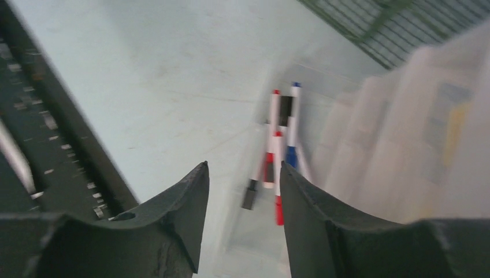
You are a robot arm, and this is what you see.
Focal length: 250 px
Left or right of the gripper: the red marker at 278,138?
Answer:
right
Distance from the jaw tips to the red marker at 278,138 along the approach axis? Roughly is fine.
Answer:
0.09 meters
